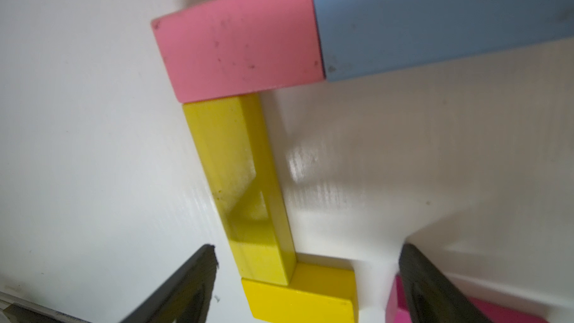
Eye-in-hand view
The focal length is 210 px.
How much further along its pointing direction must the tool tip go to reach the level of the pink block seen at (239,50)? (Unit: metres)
Along where the gripper points, the separation between its tips and the pink block seen at (239,50) is 0.012 metres.
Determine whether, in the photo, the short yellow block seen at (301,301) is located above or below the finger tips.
In the photo, the short yellow block seen at (301,301) is below the finger tips.
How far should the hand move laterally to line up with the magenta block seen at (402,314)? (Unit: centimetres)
The horizontal offset in the image from the tool tip to the magenta block seen at (402,314) is 4.1 centimetres to the right.
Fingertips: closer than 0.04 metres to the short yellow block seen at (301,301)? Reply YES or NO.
YES.
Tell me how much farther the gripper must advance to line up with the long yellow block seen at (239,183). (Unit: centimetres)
Measured along the approach axis, the fingertips are short of the long yellow block seen at (239,183) by 1.2 centimetres.
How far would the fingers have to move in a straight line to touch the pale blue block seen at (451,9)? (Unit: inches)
Distance from the claw tips to the pale blue block seen at (451,9) is estimated at 3.9 inches.
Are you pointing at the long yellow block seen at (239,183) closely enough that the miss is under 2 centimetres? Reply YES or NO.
NO.
